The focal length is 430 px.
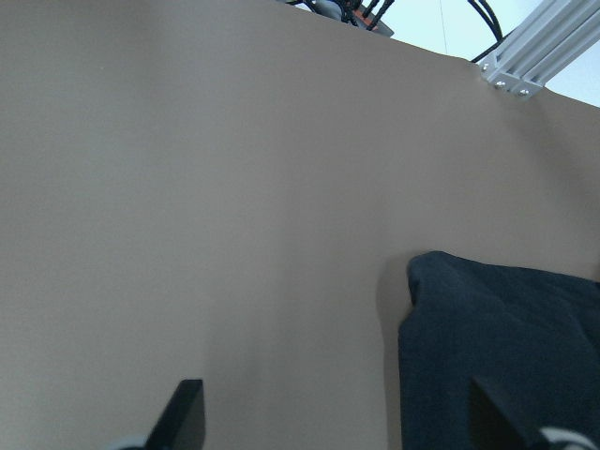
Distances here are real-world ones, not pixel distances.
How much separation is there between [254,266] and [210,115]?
13.1 centimetres

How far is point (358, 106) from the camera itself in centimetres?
41.1

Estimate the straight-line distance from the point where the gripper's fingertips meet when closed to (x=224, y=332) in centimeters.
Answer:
15.1

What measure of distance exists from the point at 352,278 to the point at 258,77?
19.5 cm

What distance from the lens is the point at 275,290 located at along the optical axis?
31.8cm

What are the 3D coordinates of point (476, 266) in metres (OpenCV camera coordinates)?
(0.152, 0.037, 0.382)

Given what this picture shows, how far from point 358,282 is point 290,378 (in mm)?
92

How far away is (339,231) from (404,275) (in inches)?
2.64

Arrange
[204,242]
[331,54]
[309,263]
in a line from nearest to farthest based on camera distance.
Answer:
1. [204,242]
2. [309,263]
3. [331,54]

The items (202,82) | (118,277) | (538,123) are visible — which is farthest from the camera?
(538,123)

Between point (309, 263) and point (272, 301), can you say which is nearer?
point (272, 301)

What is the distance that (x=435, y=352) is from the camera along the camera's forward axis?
1.088ft

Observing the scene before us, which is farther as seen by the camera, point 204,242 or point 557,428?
point 557,428

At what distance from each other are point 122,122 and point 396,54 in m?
0.285

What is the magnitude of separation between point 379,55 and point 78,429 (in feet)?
1.341

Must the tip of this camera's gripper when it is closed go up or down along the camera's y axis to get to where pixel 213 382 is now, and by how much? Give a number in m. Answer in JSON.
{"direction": "down", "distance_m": 0.044}

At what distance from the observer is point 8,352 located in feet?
0.822

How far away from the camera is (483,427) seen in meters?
0.133

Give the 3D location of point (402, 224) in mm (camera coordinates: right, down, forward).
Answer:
(86, 0, 380)

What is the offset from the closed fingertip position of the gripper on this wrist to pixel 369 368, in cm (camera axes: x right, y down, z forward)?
(3.7, 4.9, 16.3)

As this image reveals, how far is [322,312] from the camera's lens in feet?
1.065

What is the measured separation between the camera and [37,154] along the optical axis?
0.297 meters

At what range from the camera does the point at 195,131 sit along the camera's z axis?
13.54 inches

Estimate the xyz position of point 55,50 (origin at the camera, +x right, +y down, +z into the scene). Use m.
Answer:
(-0.190, -0.133, 0.330)

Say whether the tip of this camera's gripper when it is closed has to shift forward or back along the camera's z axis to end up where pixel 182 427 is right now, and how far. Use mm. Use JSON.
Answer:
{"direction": "back", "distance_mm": 41}

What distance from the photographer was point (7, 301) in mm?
259

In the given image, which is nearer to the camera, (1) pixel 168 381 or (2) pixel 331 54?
(1) pixel 168 381
